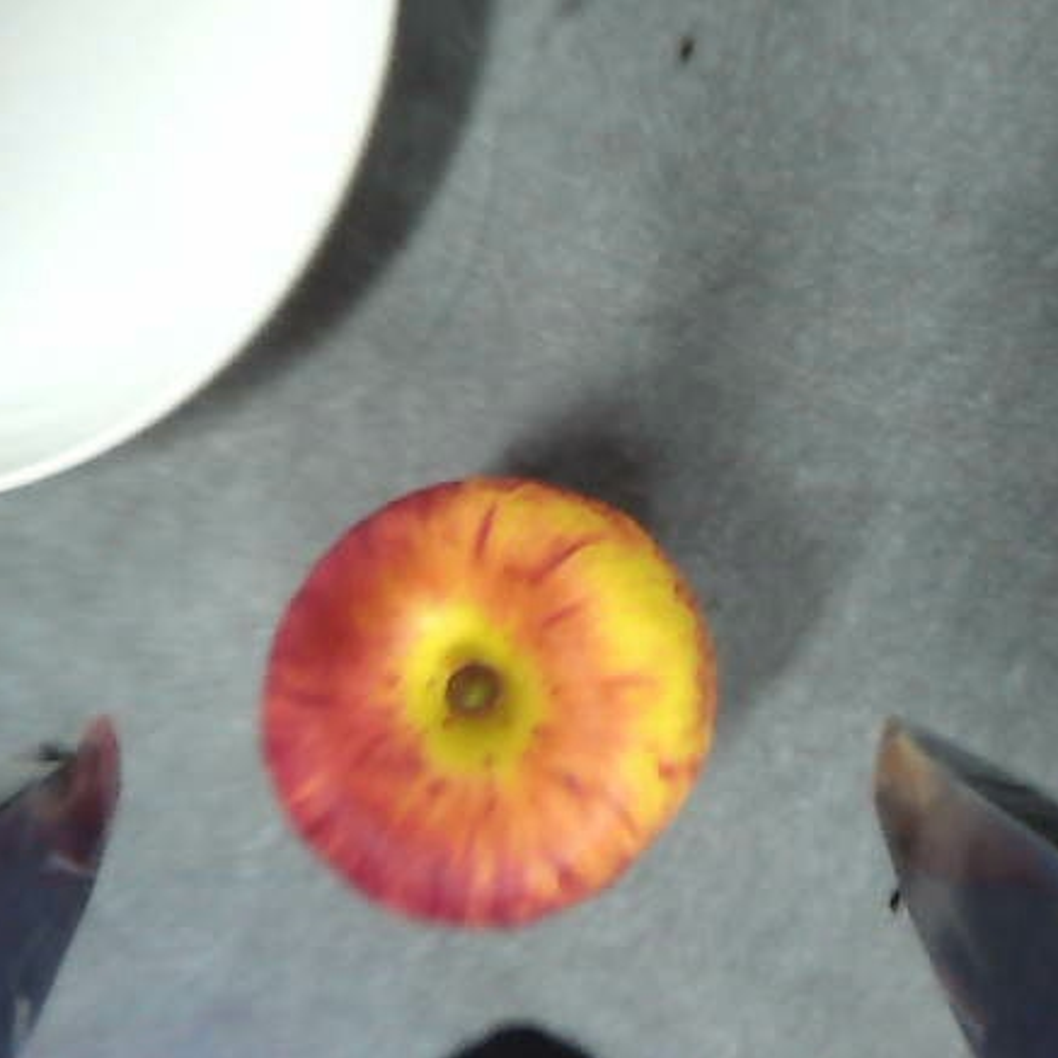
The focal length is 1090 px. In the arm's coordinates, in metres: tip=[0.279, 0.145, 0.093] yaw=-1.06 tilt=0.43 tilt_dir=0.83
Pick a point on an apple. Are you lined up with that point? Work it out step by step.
Apple: pixel (485, 698)
Where the gripper would land: (521, 726)
Error right in the image ≈ -0.005 m
Error up in the image ≈ 0.003 m
Image right, in the arm's axes = (cos(yaw), sin(yaw)) = (cos(-1.06), sin(-1.06)) = (0.489, -0.872)
Image up, in the arm's axes = (-sin(yaw), cos(yaw)) = (0.872, 0.489)
Move = error right × image right + error up × image up = -0.005 × (0.489, -0.872) + 0.003 × (0.872, 0.489) = (0.000, 0.006) m
Target = tip + move = (0.279, 0.145) + (0.000, 0.006) = (0.279, 0.151) m
Distance to move = √(0.000² + 0.006²) = 0.006 m
Lined up (within 0.02 m)? 0.006 < 0.02, so yes
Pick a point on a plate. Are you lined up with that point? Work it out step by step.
Plate: pixel (23, 204)
Where the gripper would land: (521, 726)
Error right in the image ≈ -0.114 m
Error up in the image ≈ 0.098 m
Image right, in the arm's axes = (cos(yaw), sin(yaw)) = (cos(-1.06), sin(-1.06)) = (0.489, -0.872)
Image up, in the arm's axes = (-sin(yaw), cos(yaw)) = (0.872, 0.489)
Move = error right × image right + error up × image up = -0.114 × (0.489, -0.872) + 0.098 × (0.872, 0.489) = (0.030, 0.147) m
Target = tip + move = (0.279, 0.145) + (0.030, 0.147) = (0.309, 0.292) m
Distance to move = √(0.030² + 0.147²) = 0.150 m
Lined up (within 0.02 m)? 0.150 ≥ 0.02, so no
